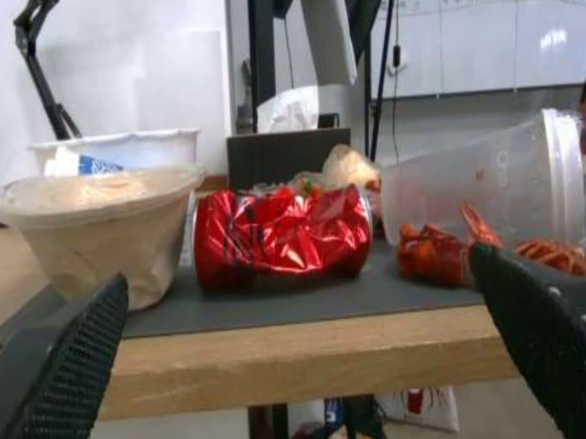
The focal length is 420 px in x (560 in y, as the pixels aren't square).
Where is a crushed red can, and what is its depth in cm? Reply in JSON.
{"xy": [279, 236], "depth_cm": 32.0}
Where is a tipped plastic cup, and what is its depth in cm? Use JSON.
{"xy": [491, 179], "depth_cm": 32.1}
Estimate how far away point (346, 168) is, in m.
0.583
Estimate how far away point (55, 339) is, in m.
0.085
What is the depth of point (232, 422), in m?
0.976
